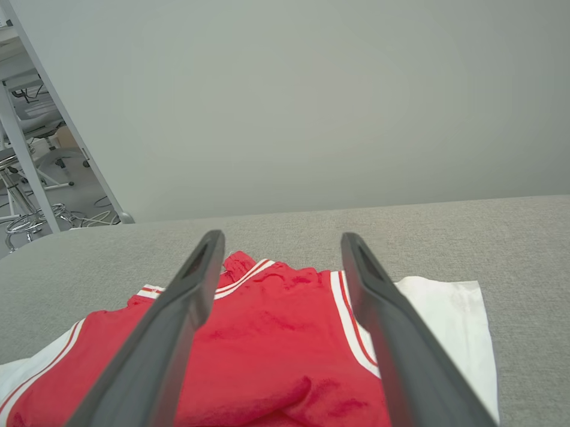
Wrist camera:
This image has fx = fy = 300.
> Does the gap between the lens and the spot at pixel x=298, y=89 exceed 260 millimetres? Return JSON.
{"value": true}
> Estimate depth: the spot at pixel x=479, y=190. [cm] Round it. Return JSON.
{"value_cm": 59}
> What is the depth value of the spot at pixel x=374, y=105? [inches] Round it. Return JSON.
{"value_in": 22}
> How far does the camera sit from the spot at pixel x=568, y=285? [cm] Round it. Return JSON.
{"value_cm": 26}
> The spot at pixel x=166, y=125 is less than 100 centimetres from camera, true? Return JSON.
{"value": true}
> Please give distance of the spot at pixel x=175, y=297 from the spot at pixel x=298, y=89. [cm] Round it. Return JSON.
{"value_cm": 56}
